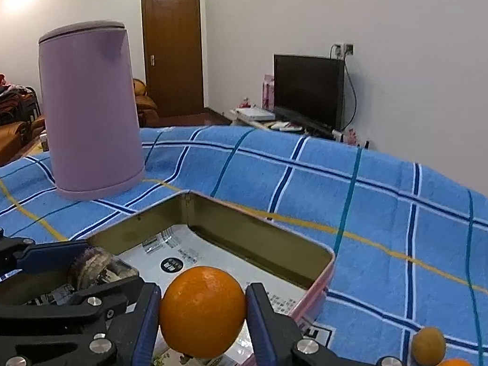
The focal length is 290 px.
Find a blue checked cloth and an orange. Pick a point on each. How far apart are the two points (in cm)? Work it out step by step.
Blue checked cloth: pixel (428, 252), depth ≈ 22.2 cm
Orange: pixel (203, 307), depth ≈ 10.6 cm
Gap in the image plane ≈ 22.6 cm
Depth gap = 22.2 − 10.6 = 11.6 cm
Straight-line distance = √(gap in the image plane² + depth gap²) = √(22.6² + 11.6²) = 25.4 cm
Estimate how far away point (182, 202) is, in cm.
26.5
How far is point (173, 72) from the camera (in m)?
3.888
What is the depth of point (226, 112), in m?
3.558
